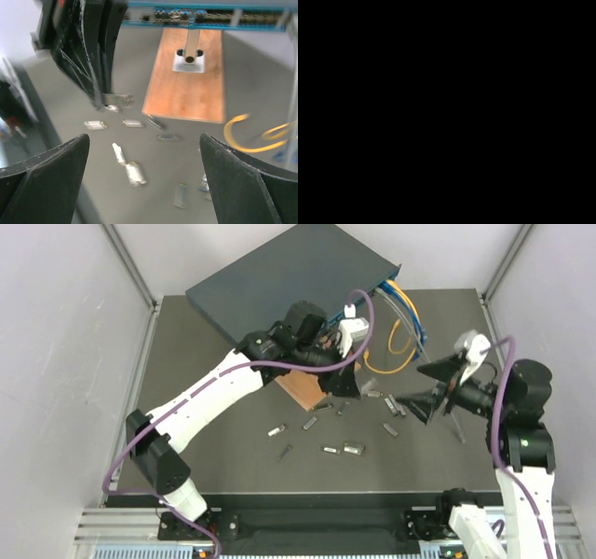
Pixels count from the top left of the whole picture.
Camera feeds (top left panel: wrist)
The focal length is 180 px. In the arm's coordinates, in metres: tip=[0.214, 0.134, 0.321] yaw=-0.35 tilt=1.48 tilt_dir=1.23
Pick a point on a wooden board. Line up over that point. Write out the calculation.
Wooden board: at (186, 89)
Spot straight below the gripper: (163, 201)
Error right in the image ≈ 0.084 m
Error up in the image ≈ 0.306 m
Image right, in the arm's axes = (cos(yaw), sin(yaw)) = (cos(-0.35), sin(-0.35)) = (0.939, -0.343)
Image up, in the arm's axes = (-sin(yaw), cos(yaw)) = (0.343, 0.939)
Move = error right × image right + error up × image up = 0.084 × (0.939, -0.343) + 0.306 × (0.343, 0.939) = (0.184, 0.259) m
Target = tip + move = (0.214, 0.134) + (0.184, 0.259) = (0.398, 0.393) m
Length of the move = √(0.184² + 0.259²) = 0.318 m
Already lined up (within 0.02 m)? 0.318 ≥ 0.02, so no
